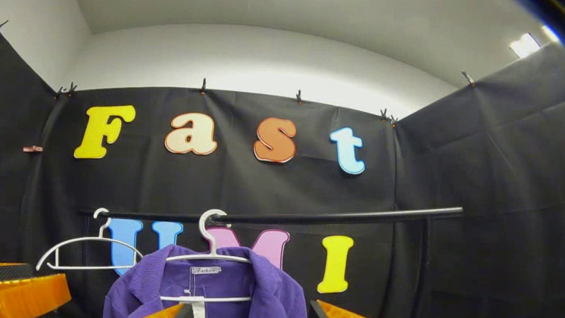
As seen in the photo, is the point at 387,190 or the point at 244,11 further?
the point at 244,11

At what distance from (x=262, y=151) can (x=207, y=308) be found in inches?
30.06

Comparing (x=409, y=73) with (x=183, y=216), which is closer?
(x=183, y=216)

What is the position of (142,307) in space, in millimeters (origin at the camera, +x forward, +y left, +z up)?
(246, 201, -240)

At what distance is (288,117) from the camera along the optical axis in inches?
45.52

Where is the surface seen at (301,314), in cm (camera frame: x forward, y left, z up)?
(39.4, -5.0, -34.9)

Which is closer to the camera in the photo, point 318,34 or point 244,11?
point 244,11

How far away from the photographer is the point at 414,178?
1.122 meters

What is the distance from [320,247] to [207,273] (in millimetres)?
633

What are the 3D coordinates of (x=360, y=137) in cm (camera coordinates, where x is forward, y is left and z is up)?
(124.2, -41.6, 13.8)

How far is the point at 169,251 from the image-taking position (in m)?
0.343

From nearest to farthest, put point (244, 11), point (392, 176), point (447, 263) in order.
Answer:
point (447, 263)
point (392, 176)
point (244, 11)

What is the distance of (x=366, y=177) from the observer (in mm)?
1126

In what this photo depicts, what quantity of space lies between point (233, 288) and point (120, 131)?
896 millimetres

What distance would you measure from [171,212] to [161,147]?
31.2 cm

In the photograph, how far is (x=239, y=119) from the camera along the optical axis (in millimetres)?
1074

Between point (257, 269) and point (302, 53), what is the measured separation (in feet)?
6.559

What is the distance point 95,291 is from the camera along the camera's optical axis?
0.609 metres

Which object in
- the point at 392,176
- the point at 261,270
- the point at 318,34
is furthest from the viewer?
the point at 318,34

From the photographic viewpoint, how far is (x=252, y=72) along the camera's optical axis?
1.646 meters

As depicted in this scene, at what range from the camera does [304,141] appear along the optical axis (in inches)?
43.94

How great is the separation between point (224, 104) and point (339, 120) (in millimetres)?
594

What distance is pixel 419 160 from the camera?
116.3cm
